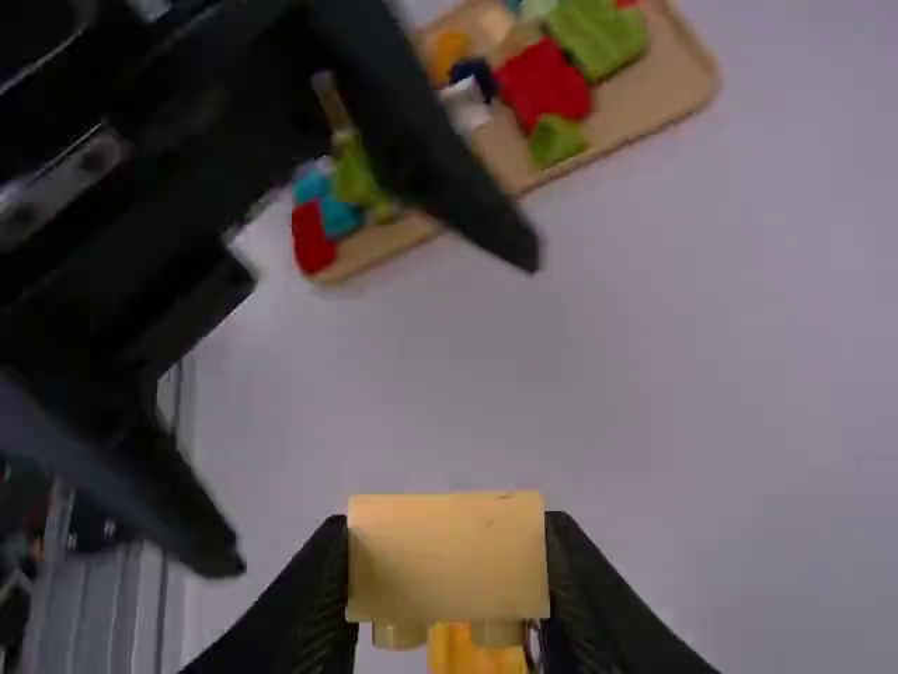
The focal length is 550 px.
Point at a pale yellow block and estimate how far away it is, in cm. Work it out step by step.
Pixel: (451, 558)
Opposite edges: (443, 495), (447, 621)
Apparent size = √((447 - 443)² + (621 - 495)²) = 126 px
Physical size ≈ 1.9 cm
Depth = focal length × physical size / apparent size = 550 × 1.9 / 126 = 8.3 cm
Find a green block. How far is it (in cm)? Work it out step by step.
Pixel: (556, 139)
Opposite edges: (529, 149), (578, 124)
Apparent size = √((578 - 529)² + (149 - 124)²) = 55 px
Physical size ≈ 4.2 cm
Depth = focal length × physical size / apparent size = 550 × 4.2 / 55 = 42.0 cm
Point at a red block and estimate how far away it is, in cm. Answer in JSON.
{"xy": [313, 249], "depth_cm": 49.4}
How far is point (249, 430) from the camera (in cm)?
46.6
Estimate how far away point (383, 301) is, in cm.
46.2
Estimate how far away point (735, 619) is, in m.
0.277
